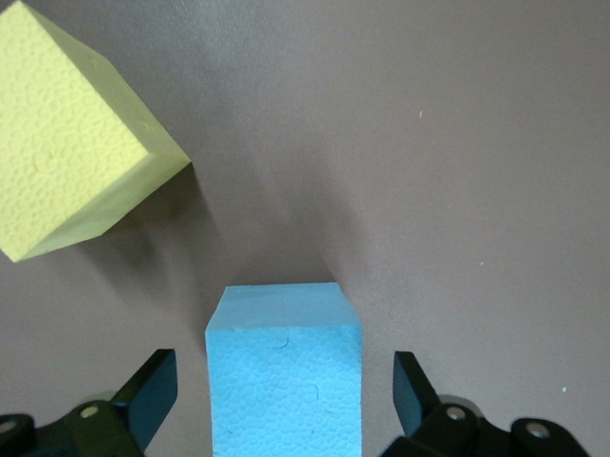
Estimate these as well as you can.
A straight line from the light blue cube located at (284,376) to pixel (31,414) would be 0.16 m long.
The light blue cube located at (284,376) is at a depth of 0.14 m.
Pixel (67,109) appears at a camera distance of 0.12 m.
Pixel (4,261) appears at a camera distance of 0.18 m.
